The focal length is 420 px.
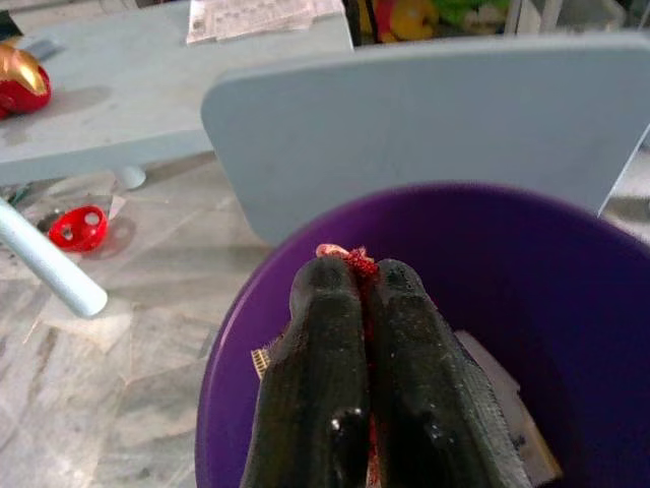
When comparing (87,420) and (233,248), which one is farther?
(233,248)

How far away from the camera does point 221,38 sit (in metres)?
0.780

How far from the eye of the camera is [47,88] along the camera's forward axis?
69.2cm

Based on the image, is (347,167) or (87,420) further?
(87,420)

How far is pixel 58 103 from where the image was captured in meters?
0.719

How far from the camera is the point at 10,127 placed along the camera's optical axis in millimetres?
689

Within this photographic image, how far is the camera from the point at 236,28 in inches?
31.14

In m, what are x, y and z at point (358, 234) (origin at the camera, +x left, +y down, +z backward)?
(-0.022, -0.007, -0.308)

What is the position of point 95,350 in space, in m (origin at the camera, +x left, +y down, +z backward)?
(0.541, 0.249, -0.955)

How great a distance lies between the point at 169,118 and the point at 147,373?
1.872ft

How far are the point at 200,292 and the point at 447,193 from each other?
0.832 meters

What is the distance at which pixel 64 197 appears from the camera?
128.5 cm

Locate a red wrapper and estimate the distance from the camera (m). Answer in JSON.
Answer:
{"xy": [350, 259], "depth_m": 0.096}

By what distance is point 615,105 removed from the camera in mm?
329

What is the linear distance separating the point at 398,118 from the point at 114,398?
2.832ft

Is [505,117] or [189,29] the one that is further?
[189,29]

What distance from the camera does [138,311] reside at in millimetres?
1001

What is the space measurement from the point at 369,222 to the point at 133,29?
2.754 ft
